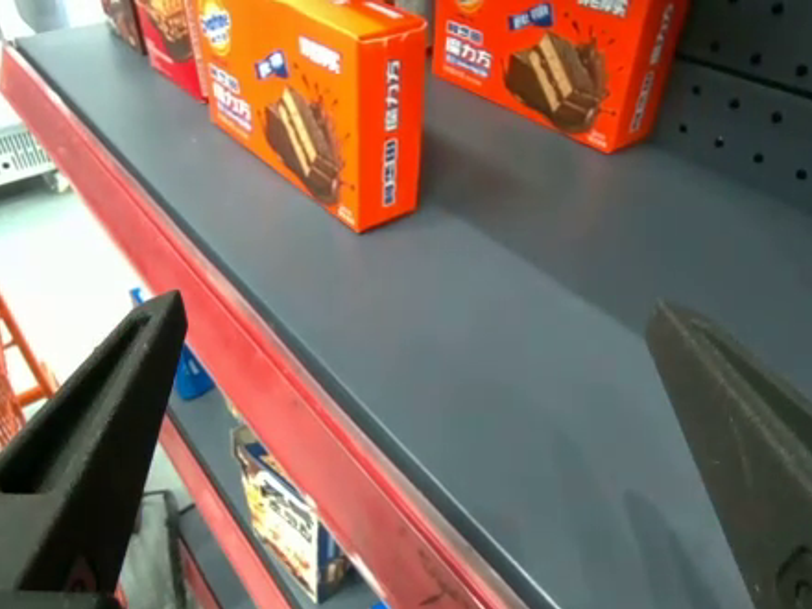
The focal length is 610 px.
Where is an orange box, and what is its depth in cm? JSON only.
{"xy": [567, 61], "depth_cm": 41.4}
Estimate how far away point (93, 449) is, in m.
0.081
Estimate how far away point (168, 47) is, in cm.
47.1
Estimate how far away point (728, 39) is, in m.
0.371
